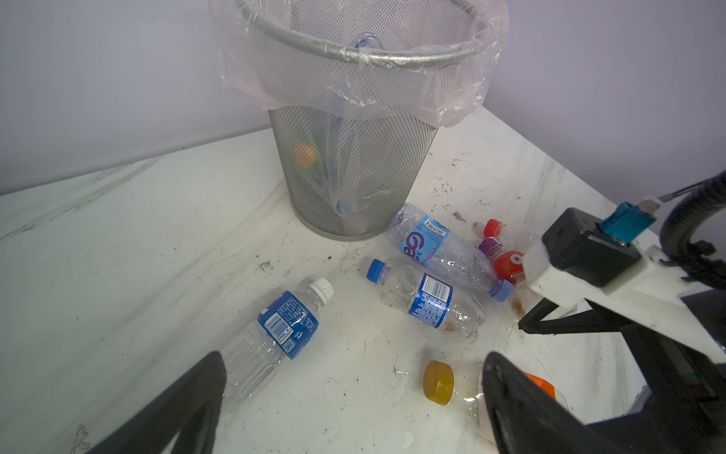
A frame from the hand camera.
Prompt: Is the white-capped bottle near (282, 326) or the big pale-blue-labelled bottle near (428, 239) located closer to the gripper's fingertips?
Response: The white-capped bottle.

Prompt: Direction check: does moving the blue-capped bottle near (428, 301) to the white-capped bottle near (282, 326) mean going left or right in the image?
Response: Left.

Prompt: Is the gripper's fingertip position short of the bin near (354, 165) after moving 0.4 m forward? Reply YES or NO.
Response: NO.

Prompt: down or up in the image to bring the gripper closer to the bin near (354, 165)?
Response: Up.

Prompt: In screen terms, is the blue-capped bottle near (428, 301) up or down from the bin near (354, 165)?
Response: Down.

